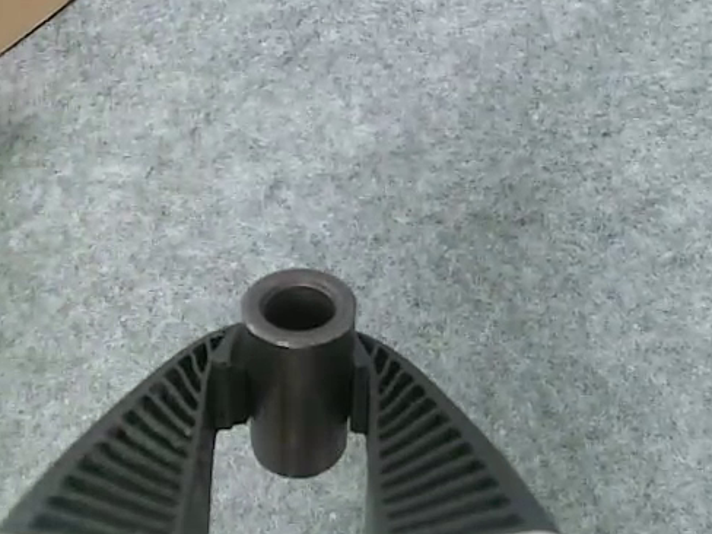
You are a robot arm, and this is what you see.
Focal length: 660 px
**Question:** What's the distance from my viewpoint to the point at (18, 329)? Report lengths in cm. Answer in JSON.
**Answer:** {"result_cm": 28.4}

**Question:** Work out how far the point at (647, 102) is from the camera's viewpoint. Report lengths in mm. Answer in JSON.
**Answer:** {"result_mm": 293}

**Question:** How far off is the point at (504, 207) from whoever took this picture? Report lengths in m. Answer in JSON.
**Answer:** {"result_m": 0.283}

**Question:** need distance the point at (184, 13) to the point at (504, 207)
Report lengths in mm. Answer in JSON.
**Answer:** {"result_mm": 189}

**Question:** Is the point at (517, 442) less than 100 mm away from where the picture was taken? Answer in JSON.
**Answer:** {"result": false}

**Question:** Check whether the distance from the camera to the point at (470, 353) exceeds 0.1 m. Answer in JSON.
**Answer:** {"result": true}

